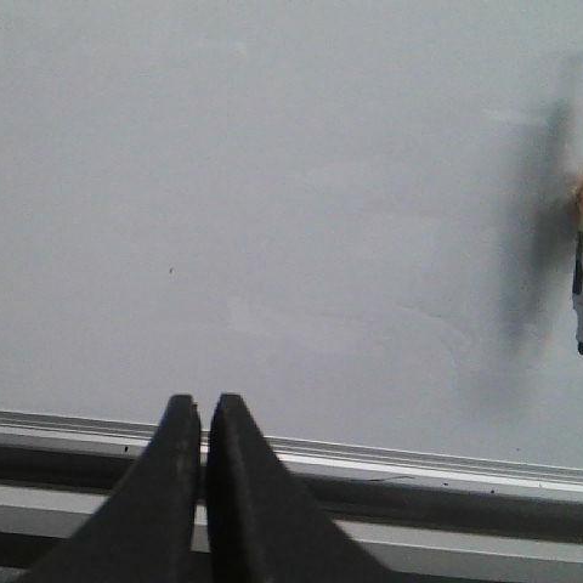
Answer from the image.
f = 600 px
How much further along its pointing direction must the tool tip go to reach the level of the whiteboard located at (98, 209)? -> approximately 15.9 centimeters
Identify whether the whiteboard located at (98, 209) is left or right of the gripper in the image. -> left
